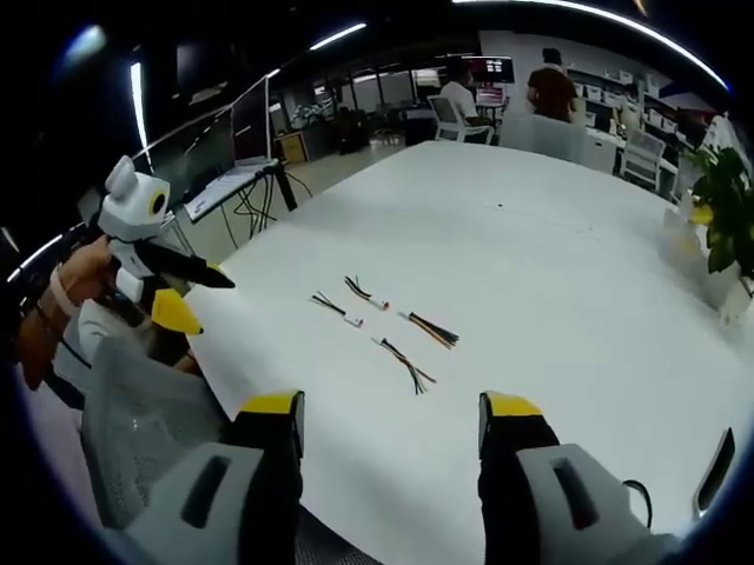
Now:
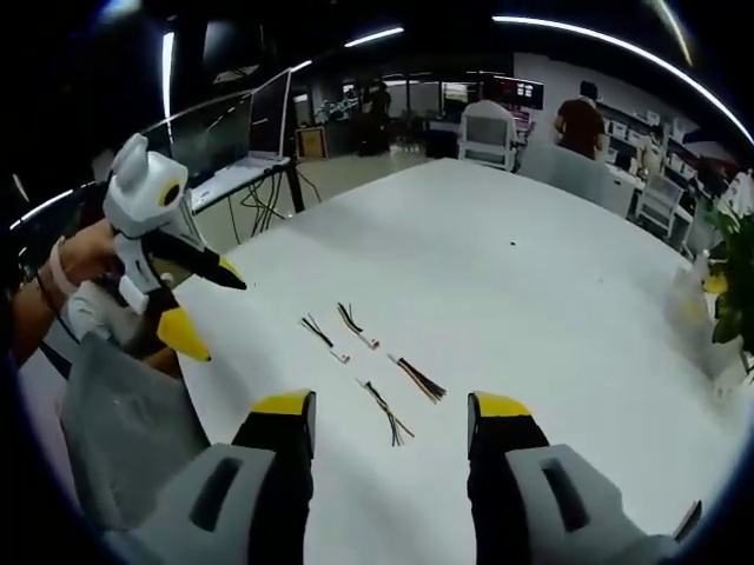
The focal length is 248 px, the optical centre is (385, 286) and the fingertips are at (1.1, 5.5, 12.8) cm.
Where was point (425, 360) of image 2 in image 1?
[434, 313]
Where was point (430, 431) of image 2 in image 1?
[450, 376]
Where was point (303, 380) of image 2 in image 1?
[319, 350]
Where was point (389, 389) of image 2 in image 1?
[404, 342]
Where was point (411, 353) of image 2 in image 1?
[421, 308]
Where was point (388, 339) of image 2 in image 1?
[396, 300]
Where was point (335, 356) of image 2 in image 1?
[348, 322]
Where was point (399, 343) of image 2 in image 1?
[410, 301]
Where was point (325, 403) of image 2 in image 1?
[345, 365]
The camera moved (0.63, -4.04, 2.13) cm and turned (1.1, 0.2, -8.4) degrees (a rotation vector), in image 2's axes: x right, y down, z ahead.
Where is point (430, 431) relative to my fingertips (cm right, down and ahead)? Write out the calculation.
Match in image 1: (450, 376)
Lens distortion: too large to triangulate
Depth by eye ≈ 21.4 cm
Right of the camera ≈ 4.5 cm
Down from the camera ≈ 14.5 cm
From the fingertips = (right, down, depth) - fingertips = (4.5, 14.5, 21.4) - (1.1, 5.5, 12.8) = (3.4, 9.0, 8.6) cm
Would closing now pinch that exact spot? no
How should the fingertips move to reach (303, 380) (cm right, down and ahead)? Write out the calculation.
Match in image 1: (319, 350)
Lens distortion: too large to triangulate
Depth by eye ≈ 26.4 cm
Right of the camera ≈ -9.6 cm
Down from the camera ≈ 11.1 cm
From the fingertips = (right, down, depth) - fingertips = (-9.6, 11.1, 26.4) - (1.1, 5.5, 12.8) = (-10.7, 5.6, 13.6) cm
Would closing now pinch that exact spot? no
